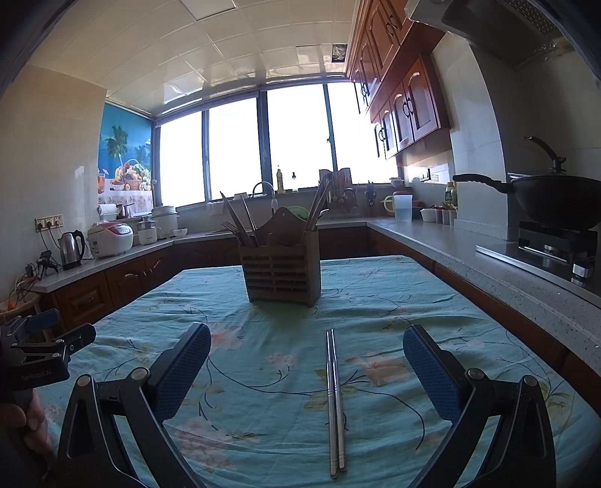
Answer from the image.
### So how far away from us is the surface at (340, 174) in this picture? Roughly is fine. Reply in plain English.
The estimated depth of the surface at (340, 174) from the camera is 2.0 m.

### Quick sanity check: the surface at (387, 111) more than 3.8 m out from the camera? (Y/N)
N

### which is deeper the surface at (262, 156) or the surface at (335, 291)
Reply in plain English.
In terms of distance to the camera, between the surface at (262, 156) and the surface at (335, 291) the larger belongs to the surface at (262, 156).

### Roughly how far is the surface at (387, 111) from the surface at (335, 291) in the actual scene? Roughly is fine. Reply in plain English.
The estimated distance from the surface at (335, 291) to the surface at (387, 111) is 1.8 m.

